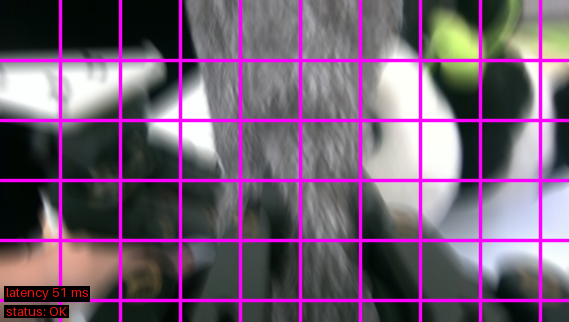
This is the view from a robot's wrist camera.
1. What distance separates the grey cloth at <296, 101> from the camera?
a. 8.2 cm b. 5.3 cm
a.
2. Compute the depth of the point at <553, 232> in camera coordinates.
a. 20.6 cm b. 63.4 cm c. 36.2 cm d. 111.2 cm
a.
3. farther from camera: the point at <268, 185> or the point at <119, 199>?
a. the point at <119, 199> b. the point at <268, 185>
a.
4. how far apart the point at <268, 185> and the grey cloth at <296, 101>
2.6 cm.
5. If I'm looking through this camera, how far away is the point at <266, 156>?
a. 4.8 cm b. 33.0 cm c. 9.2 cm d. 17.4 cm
c.
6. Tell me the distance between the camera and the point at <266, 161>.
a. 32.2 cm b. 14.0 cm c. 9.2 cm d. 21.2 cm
c.
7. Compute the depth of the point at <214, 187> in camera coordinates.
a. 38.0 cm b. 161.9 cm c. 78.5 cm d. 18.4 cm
d.
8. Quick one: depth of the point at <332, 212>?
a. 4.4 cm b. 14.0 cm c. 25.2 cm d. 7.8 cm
d.
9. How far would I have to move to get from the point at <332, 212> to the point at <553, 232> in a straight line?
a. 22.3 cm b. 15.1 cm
a.
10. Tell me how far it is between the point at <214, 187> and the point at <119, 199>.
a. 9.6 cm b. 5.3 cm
b.
